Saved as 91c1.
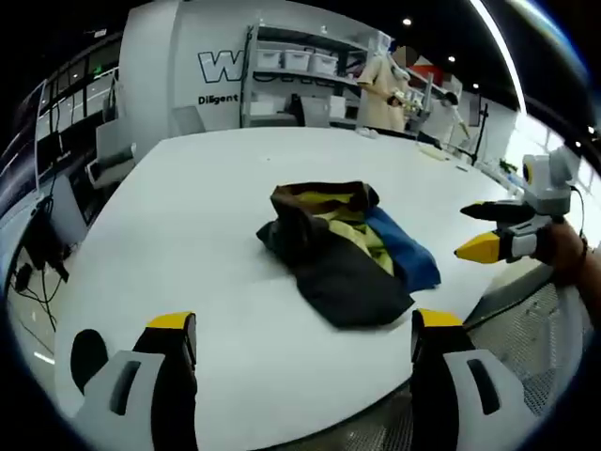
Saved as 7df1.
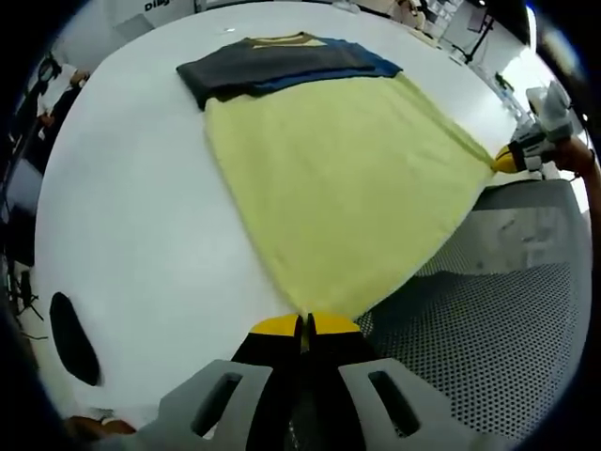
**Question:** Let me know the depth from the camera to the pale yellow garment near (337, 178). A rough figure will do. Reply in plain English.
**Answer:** It's roughly 16 cm from the lens.

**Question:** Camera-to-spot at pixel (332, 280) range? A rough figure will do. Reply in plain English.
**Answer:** That's 13 cm.

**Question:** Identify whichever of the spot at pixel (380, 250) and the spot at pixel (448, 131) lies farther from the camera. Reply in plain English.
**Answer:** The spot at pixel (448, 131) is further.

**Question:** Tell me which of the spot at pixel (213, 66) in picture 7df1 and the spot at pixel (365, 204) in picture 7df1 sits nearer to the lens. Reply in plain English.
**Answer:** The spot at pixel (365, 204) in picture 7df1 is closer.

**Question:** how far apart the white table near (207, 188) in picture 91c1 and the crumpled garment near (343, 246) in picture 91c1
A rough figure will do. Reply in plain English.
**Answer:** That's roughly 32 cm.

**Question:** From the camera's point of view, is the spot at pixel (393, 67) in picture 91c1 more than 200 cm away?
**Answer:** No

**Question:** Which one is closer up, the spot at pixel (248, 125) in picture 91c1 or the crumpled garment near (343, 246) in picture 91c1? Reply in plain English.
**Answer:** Going with the crumpled garment near (343, 246) in picture 91c1.

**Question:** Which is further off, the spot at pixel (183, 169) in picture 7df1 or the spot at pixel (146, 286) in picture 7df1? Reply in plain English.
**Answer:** The spot at pixel (183, 169) in picture 7df1 is more distant.

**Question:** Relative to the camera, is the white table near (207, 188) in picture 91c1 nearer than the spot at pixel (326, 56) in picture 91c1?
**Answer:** Yes

